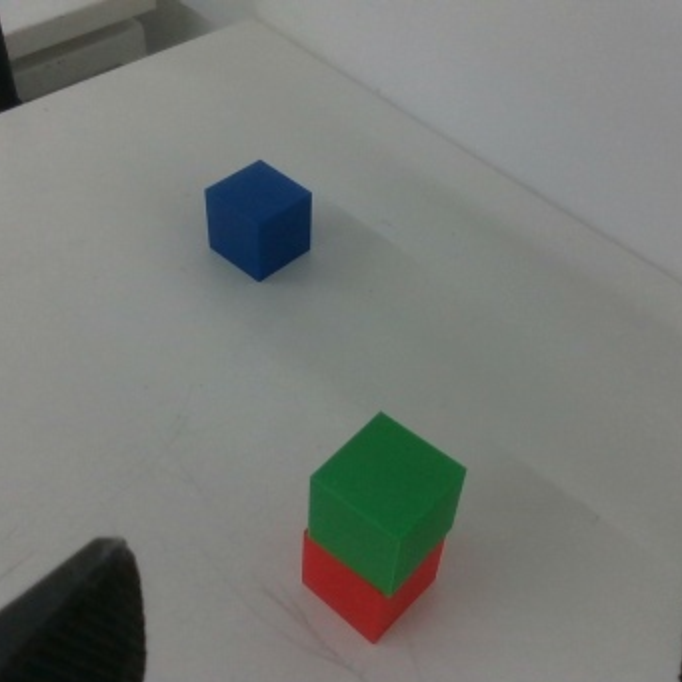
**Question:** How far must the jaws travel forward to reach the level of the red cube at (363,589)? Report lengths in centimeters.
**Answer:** 25.6 cm

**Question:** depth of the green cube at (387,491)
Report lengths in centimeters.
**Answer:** 38.1 cm

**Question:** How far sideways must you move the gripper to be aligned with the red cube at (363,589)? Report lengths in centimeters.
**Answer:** Left 1.0 cm

